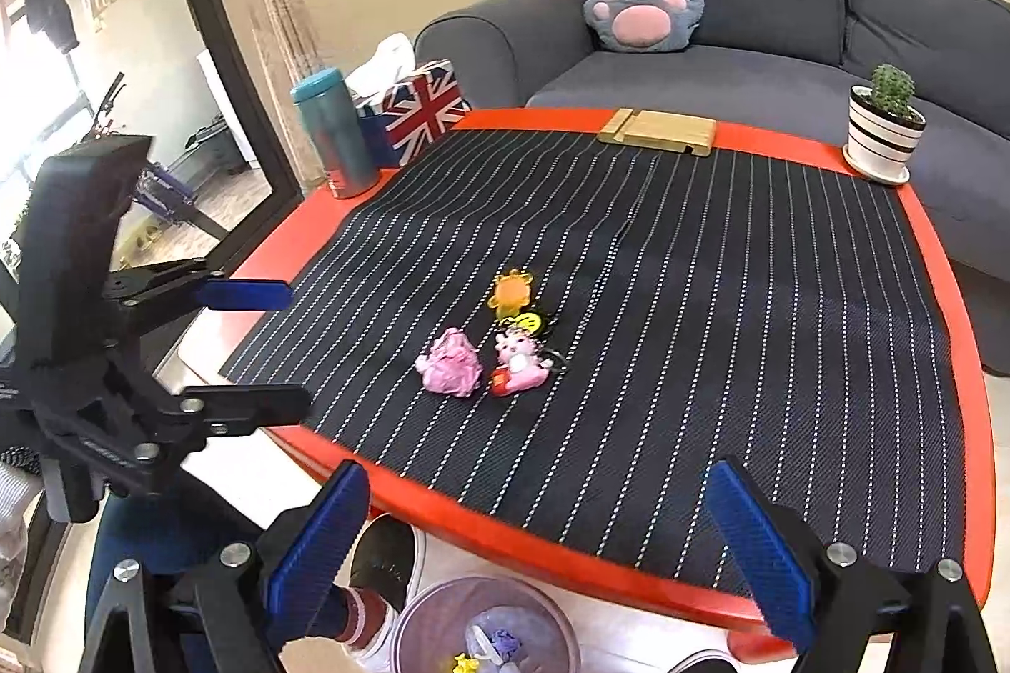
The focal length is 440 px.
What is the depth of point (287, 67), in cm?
105.1
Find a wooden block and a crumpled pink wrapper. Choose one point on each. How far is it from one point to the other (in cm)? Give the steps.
Wooden block: at (660, 132), depth ≈ 43.7 cm
Crumpled pink wrapper: at (451, 362), depth ≈ 25.4 cm
Difference in the image plane ≈ 31.1 cm
Depth difference = 43.7 - 25.4 = 18.3 cm
Total distance = sqrt(difference in the image plane^2 + depth difference^2) = sqrt(31.1^2 + 18.3^2) = 36.1 cm
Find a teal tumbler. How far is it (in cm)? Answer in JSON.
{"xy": [339, 132], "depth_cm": 42.9}
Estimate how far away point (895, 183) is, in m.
0.343
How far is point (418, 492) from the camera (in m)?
0.235
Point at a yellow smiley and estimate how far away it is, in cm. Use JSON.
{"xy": [528, 319], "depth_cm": 29.4}
